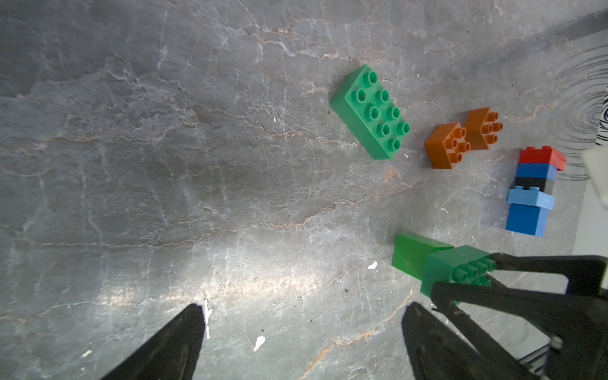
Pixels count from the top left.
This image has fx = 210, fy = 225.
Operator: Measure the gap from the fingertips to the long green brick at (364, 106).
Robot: 13.2 cm
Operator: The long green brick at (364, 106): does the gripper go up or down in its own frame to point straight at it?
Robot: up
